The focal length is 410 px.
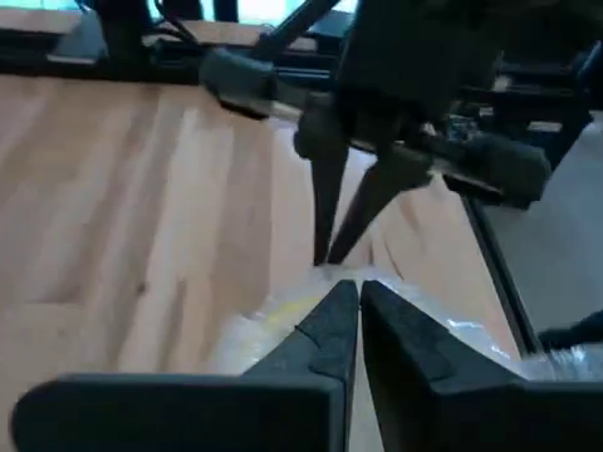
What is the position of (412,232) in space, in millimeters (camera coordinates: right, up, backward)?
(102, -6, -370)

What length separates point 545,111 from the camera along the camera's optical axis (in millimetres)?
490

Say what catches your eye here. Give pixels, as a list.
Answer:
- bubble wrap (280,319)

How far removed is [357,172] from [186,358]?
0.24 m

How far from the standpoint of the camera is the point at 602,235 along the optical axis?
1.25 m

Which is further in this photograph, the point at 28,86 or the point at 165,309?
the point at 28,86

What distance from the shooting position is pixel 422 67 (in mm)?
178

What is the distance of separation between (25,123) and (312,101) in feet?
1.26

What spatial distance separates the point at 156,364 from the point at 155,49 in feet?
1.32

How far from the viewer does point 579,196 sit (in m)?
1.37

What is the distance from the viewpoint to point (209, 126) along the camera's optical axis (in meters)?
0.46

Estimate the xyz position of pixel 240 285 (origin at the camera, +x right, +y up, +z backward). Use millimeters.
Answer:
(-48, -47, -324)

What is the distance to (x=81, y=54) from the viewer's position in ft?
1.67

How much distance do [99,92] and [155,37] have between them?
98 millimetres

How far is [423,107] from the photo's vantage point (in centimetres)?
19.0

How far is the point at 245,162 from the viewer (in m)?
0.42

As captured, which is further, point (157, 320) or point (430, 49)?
point (157, 320)
